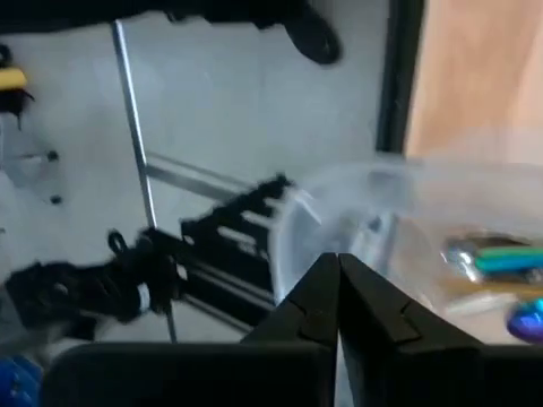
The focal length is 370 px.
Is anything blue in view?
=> Yes, there are blue things in view.
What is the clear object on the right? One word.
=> Container
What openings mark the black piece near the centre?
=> long pale slots
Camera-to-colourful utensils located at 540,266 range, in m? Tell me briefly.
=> Roughly 0.196 meters.
